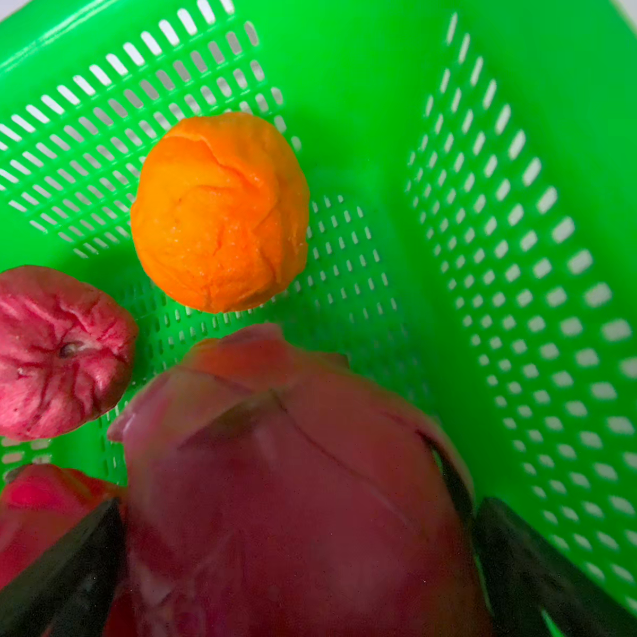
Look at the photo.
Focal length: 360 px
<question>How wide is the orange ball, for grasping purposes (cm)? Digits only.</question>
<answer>6.5</answer>
